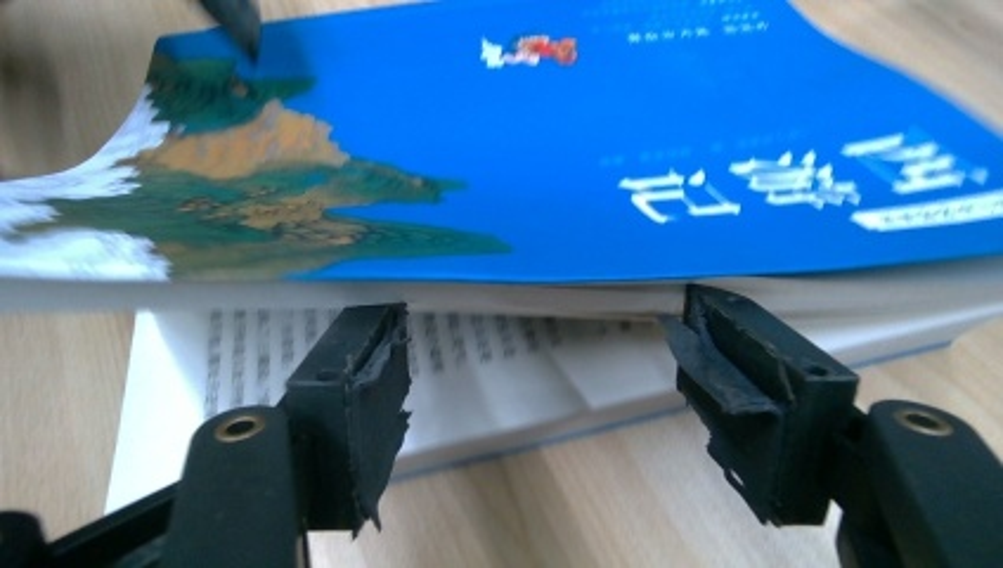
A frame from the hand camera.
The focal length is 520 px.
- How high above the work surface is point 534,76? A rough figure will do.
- It's 33 millimeters up.
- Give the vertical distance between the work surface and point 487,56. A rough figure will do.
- It's 32 millimeters up.
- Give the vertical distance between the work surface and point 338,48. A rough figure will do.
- It's 29 millimeters up.
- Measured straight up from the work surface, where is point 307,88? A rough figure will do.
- It's 32 millimeters up.
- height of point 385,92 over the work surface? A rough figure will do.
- It's 32 millimeters up.
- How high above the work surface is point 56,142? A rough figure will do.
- Its height is 0 millimeters.
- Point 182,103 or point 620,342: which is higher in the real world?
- It's point 182,103.
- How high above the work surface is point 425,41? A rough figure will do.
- It's 30 millimeters up.
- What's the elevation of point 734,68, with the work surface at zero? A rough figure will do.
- Its height is 34 millimeters.
